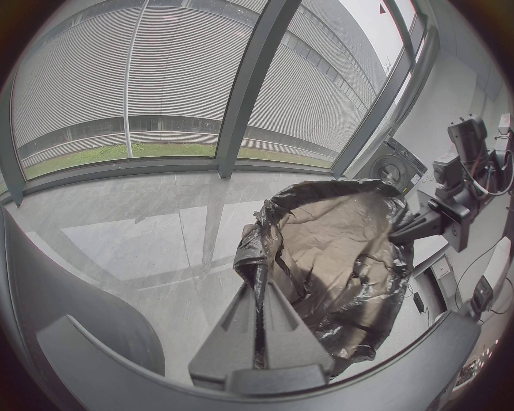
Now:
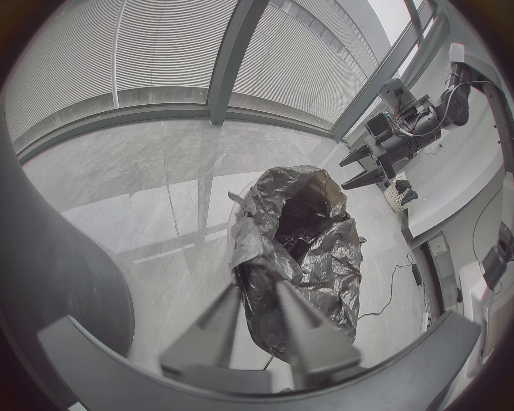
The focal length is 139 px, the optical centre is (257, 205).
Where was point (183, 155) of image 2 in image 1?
[197, 215]
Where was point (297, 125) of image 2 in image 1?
[299, 169]
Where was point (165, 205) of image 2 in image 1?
[185, 268]
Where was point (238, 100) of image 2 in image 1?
[244, 152]
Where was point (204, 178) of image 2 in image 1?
[217, 239]
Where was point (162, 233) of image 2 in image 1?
[185, 293]
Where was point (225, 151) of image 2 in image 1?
[233, 209]
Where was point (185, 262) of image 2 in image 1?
[205, 317]
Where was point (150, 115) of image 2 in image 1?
[164, 169]
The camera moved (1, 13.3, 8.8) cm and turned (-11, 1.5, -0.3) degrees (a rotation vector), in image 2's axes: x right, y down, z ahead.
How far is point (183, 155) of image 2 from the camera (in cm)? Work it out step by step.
In image 1: (197, 215)
Lens distortion: too large to triangulate
Depth by eye: about 49.8 cm
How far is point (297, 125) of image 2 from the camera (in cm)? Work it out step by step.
In image 1: (299, 169)
Lens distortion: too large to triangulate
Depth by eye: about 108.3 cm
